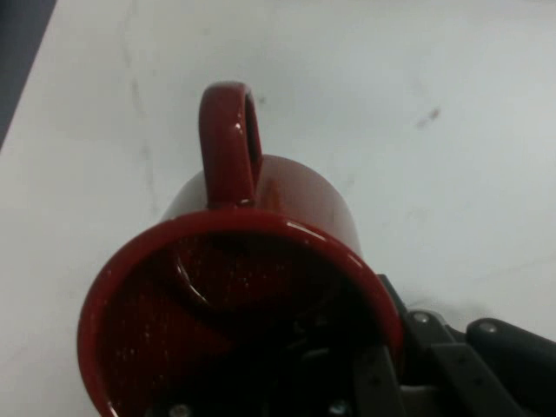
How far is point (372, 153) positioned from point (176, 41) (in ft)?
0.572

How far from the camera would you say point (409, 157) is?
0.383 meters

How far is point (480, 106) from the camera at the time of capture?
38.1cm

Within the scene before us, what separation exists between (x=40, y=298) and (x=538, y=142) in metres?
0.382

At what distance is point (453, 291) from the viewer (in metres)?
0.371

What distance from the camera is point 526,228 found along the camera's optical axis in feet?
1.211

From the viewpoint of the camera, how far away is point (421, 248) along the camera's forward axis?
1.232ft

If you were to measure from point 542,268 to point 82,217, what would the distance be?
33.6 centimetres

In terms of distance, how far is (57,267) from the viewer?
1.324 feet

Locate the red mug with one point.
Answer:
(261, 260)

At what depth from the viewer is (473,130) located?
0.379m

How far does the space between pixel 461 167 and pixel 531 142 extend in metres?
0.051

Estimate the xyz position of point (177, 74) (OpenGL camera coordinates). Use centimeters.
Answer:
(-7.8, 10.3, -40.7)

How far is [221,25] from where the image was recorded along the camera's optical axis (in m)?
0.408

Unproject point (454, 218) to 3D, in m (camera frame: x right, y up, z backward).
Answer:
(0.125, -0.008, -0.375)
